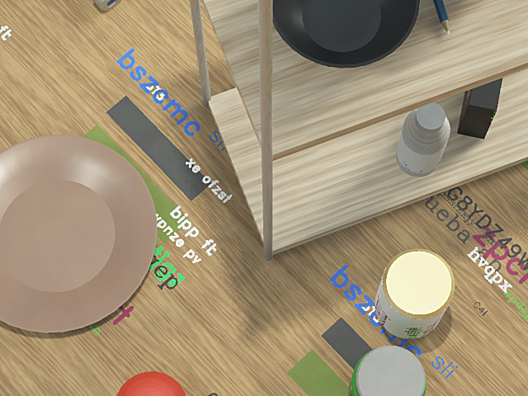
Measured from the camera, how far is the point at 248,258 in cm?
146.1

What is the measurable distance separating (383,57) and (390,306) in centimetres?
31.5

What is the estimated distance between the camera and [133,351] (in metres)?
1.431

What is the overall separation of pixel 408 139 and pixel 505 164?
0.148 meters

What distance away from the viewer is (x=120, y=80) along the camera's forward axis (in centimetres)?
152.6

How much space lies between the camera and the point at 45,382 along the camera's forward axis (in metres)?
1.421

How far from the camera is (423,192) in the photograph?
1465 mm

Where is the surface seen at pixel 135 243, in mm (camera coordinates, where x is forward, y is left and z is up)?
(1453, 141, -51)

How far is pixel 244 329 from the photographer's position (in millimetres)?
1437

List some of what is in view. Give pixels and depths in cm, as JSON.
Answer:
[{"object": "bottle", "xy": [422, 140], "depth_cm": 137.8}]

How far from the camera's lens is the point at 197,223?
1.474 m

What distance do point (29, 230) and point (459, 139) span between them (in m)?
0.493

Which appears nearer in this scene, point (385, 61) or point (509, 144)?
point (385, 61)

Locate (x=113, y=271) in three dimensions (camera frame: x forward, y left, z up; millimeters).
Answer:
(1448, 165, -81)

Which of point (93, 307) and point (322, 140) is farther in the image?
point (93, 307)

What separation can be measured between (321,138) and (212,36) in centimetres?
43.1

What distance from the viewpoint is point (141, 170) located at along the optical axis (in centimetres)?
149.3
